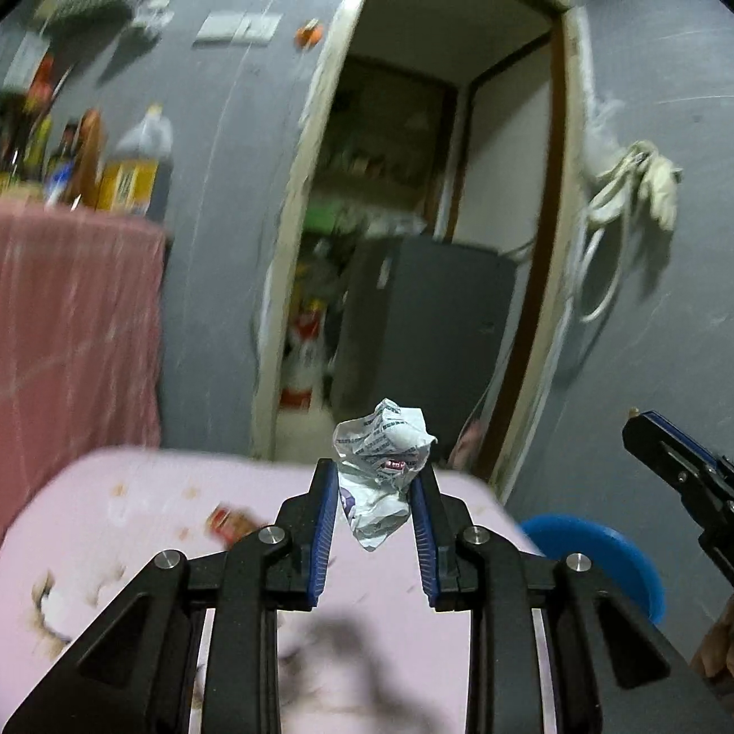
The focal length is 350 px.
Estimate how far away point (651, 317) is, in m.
0.64
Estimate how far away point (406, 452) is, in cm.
11.3
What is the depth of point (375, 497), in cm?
11.3
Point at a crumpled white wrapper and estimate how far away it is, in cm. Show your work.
Location: (383, 468)
Opposite edges: (352, 532), (395, 402)
Apparent size = sqrt((395 - 352)^2 + (532 - 402)^2) = 137 px
True size: about 4.7 cm
Distance = focal length * true size / apparent size = 350 * 4.7 / 137 = 12.0 cm
